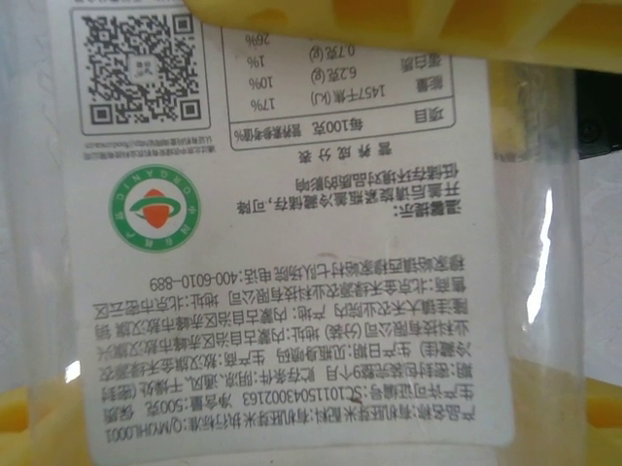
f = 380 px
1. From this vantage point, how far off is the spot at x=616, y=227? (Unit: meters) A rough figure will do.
About 0.38 meters
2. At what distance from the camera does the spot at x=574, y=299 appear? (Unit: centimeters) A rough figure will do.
About 33 centimeters
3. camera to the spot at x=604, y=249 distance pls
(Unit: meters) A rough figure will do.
About 0.37 meters
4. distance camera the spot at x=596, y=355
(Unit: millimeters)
About 313 millimeters
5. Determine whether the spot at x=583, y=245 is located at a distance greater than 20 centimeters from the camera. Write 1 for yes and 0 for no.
1
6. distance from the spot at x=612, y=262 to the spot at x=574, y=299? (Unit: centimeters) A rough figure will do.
About 8 centimeters
